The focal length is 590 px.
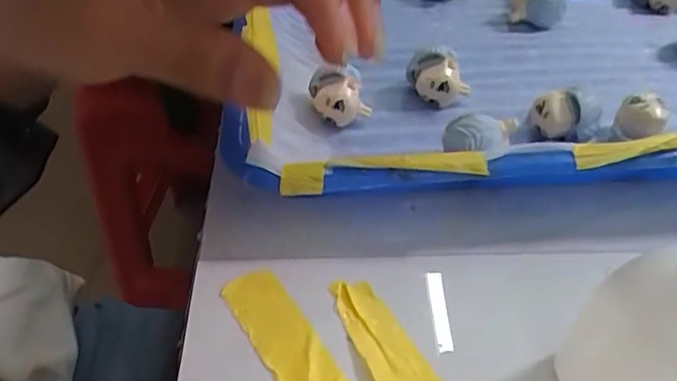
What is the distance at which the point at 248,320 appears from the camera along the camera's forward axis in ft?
0.669

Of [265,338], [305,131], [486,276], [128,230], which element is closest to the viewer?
[265,338]

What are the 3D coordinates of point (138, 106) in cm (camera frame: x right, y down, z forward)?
(-24.2, -10.1, 71.5)

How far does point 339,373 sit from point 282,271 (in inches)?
1.78

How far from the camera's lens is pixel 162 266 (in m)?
0.842

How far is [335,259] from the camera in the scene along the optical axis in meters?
0.222

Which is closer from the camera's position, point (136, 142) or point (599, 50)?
point (599, 50)

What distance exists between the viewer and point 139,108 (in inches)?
28.22

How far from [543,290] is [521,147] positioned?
5.8 cm

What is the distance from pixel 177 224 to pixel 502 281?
63.4 cm

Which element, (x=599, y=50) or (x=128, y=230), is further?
(x=128, y=230)

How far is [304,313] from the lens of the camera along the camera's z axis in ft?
0.675

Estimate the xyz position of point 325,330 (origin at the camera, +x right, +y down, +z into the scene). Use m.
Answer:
(-0.004, 0.048, 0.201)

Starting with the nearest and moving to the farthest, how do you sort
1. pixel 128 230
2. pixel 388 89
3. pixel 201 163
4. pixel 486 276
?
pixel 486 276 < pixel 388 89 < pixel 201 163 < pixel 128 230

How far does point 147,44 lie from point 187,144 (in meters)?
0.557

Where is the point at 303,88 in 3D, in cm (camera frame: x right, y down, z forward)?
(-1.6, -4.7, 27.5)

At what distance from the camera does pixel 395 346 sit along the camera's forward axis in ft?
0.648

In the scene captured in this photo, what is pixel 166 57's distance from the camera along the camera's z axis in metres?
0.171

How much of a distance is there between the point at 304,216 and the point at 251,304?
0.037 metres

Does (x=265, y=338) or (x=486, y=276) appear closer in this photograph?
(x=265, y=338)

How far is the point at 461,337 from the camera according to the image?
24.8cm

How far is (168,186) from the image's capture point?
0.769m
